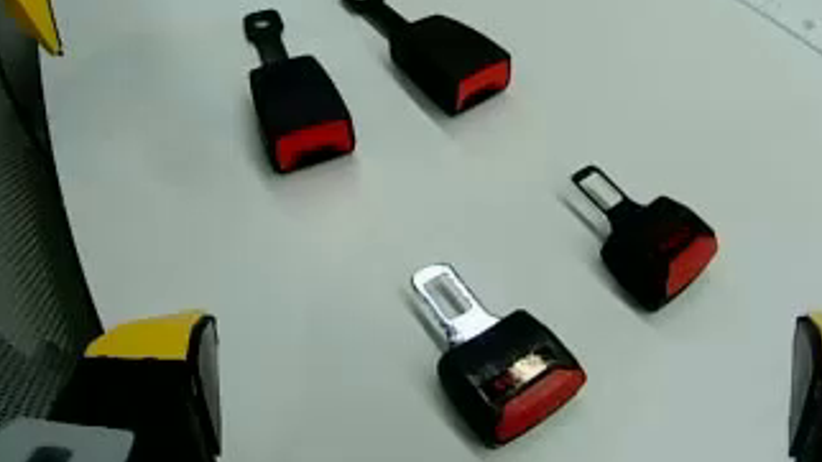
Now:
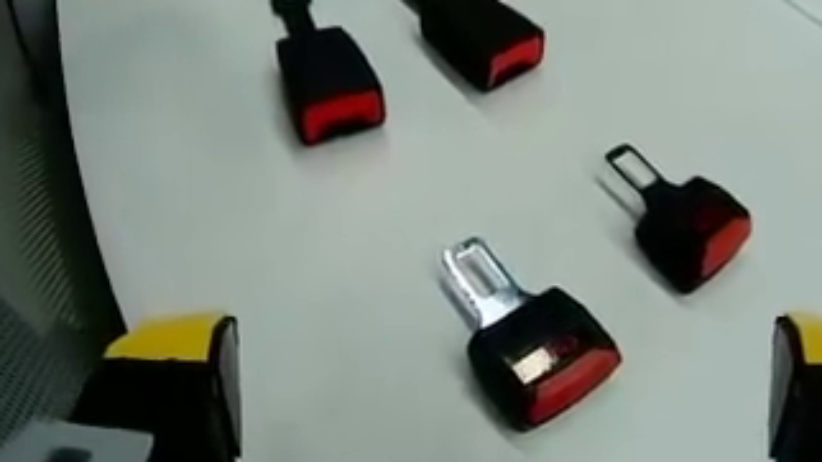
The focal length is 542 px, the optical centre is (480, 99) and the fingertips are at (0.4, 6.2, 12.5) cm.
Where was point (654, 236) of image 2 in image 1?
[620, 256]
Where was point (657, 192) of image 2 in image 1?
[623, 213]
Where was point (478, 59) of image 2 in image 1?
[447, 84]
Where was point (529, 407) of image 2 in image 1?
[497, 425]
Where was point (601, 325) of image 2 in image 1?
[565, 346]
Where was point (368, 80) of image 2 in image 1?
[338, 109]
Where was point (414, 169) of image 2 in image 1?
[385, 195]
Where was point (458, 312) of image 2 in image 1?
[428, 333]
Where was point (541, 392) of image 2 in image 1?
[508, 410]
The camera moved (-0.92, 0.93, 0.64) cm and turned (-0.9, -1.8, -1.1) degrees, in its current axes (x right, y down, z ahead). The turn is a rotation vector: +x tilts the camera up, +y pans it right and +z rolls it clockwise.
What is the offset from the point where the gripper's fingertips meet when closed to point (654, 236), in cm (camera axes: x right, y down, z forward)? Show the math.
Match in image 1: (620, 256)
Lens distortion: too large to triangulate
Depth by eye ≈ 25.4 cm
Right of the camera ≈ 8.7 cm
Down from the camera ≈ 6.8 cm
Offset = (right, down, depth) − fingertips = (8.7, 6.8, 25.4) − (0.4, 6.2, 12.5) = (8.3, 0.6, 12.9) cm
If I closed now, would that point be between the fingertips? no
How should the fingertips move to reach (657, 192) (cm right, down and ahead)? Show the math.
Match in image 1: (623, 213)
Lens distortion: too large to triangulate
Depth by eye ≈ 27.4 cm
Right of the camera ≈ 9.4 cm
Down from the camera ≈ 5.0 cm
Offset = (right, down, depth) − fingertips = (9.4, 5.0, 27.4) − (0.4, 6.2, 12.5) = (9.0, -1.2, 14.9) cm
If I closed now, would that point be between the fingertips? no
